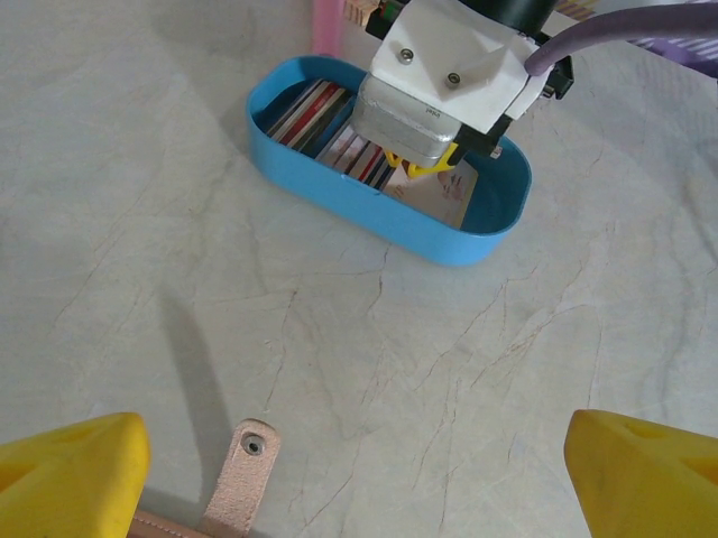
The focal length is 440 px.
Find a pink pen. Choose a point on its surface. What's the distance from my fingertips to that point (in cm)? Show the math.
Where the fingertips would meet: at (356, 436), depth: about 9.3 cm
Pink pen: at (328, 16), depth: about 38.5 cm
Forward = object depth - fingertip depth = 38.5 - 9.3 = 29.2 cm
Right of the fingertips: about -2.2 cm
Down from the fingertips: about -25.9 cm
Total distance = sqrt(forward^2 + right^2 + down^2) = sqrt(29.2^2 + (-2.2)^2 + (-25.9)^2) = 39.1 cm
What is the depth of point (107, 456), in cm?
7.9
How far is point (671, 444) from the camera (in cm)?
7.3
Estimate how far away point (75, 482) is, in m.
0.070
